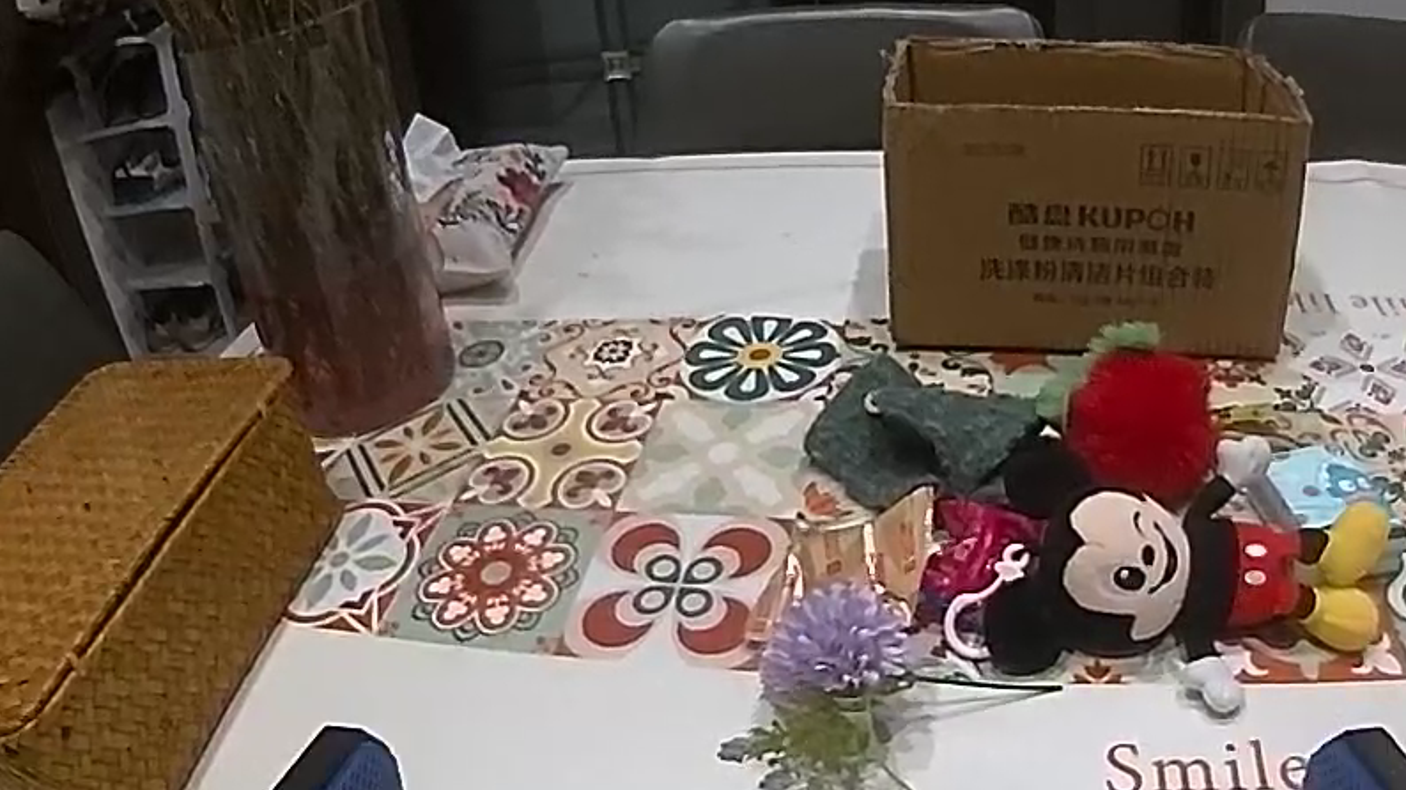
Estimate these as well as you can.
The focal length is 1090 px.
[request] If a pan meant to centre the cardboard box at (1065,186) went the right way but far too far, which edge of the view would the cardboard box at (1065,186) drift toward, left or right?
[reply] left
[request] If the image is split into two equal columns numbered 0 and 1 from the left, which holds the Mickey Mouse plush at (1125,571), column 0 or column 1?
[reply] column 1
[request] Which of the red fluffy plush at (1144,427) or the purple artificial flower at (840,643) has the larger y coordinate if y increases upward in the image?
[reply] the red fluffy plush
[request] Sweeping the red fluffy plush at (1144,427) away from the purple artificial flower at (840,643) means moving it which way in the image, left or right?
[reply] right
[request] If a printed copy of the photo were rotated by 180 degrees twice, where would the Mickey Mouse plush at (1125,571) be, right or left?
[reply] right
[request] If a grasp were aimed at the exact centre of this view, on which side of the gripper would the woven wicker box at (52,666) be, right or left?
[reply] left
